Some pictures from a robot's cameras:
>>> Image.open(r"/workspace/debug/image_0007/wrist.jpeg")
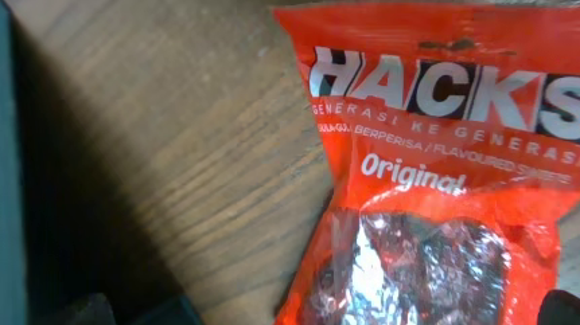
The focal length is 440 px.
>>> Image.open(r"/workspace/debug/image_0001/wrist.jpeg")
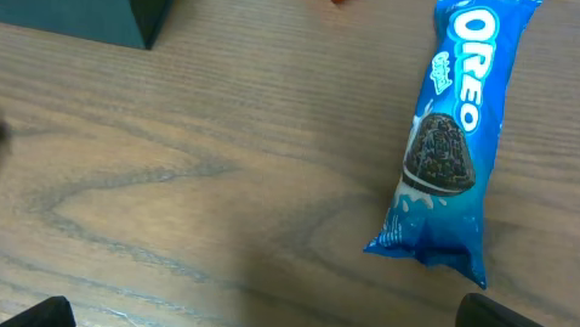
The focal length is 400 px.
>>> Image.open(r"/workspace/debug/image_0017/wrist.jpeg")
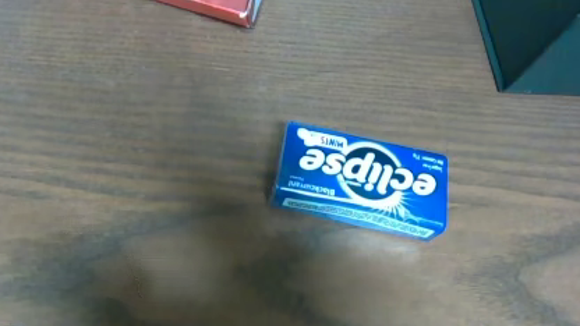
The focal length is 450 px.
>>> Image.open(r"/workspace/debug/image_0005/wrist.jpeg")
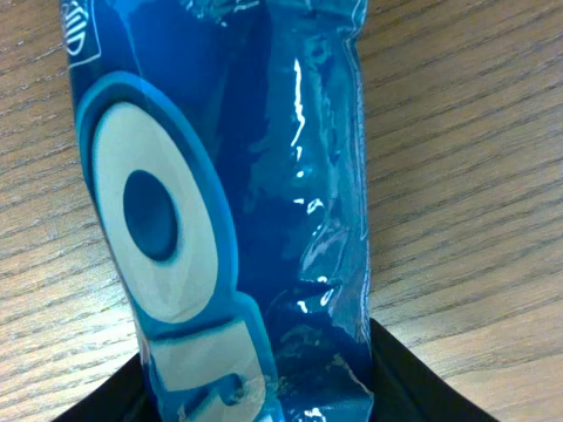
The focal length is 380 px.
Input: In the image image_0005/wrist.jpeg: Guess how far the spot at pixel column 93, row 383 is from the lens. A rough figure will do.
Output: 11 cm.
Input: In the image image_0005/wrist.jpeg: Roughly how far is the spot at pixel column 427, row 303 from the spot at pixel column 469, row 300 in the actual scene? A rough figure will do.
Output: 1 cm.
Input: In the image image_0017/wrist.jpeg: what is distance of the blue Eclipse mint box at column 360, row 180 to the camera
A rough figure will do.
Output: 20 cm.
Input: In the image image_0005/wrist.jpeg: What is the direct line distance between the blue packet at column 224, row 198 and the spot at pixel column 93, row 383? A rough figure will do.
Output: 8 cm.
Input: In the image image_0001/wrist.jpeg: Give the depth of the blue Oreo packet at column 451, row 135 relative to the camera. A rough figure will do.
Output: 20 cm.
